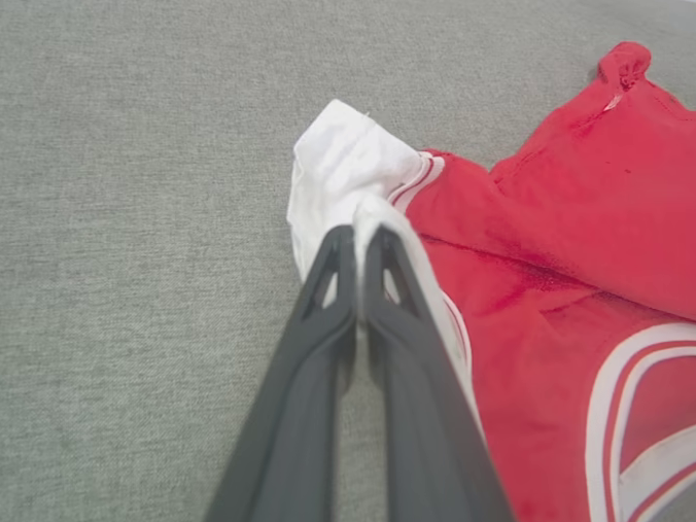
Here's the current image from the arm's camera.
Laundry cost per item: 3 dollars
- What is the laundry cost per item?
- 3 dollars
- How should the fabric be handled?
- Pinch gently and avoid snagging it.
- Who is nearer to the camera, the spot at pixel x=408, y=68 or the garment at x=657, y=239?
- Looking at the spot at pixel x=408, y=68 and the garment at x=657, y=239, the camera sits closer to the garment at x=657, y=239.
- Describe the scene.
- A dark two-fingered gripper reaches in from the bottom and pinches the white part of a red and white piece of clothing. The fabric lies crumpled on a plain grey, textured surface.
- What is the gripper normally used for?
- It is used to grasp, hold and move objects.
